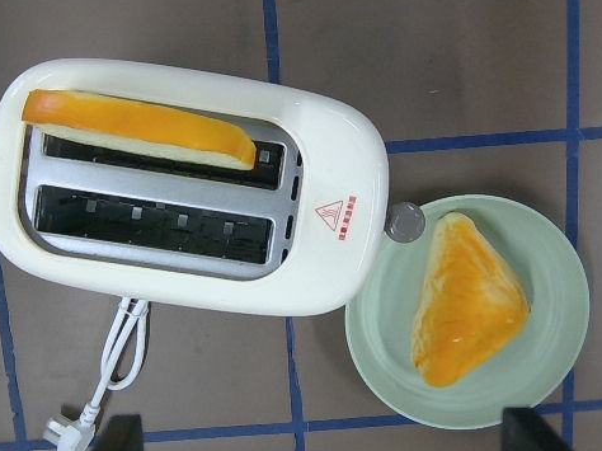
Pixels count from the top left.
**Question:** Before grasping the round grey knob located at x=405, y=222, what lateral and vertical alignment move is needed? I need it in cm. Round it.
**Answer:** Adjust 6 centimetres right and 3 centimetres up.

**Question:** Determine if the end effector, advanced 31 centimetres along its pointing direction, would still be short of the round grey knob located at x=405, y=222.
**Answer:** No

